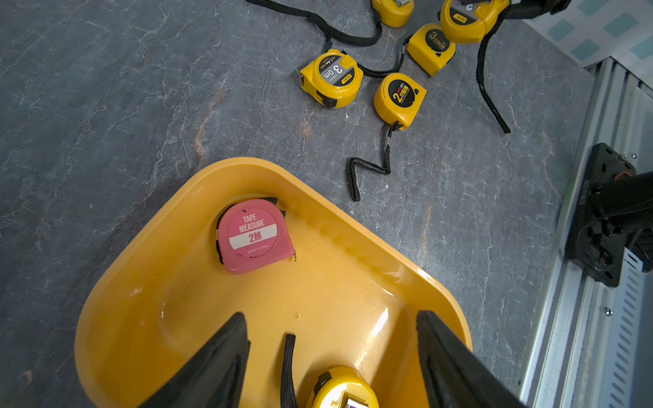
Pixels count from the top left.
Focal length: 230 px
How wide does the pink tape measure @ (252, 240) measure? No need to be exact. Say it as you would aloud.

Six centimetres.

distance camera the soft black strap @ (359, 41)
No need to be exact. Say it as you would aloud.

Thirty centimetres.

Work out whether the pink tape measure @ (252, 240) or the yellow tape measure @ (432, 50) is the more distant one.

The yellow tape measure.

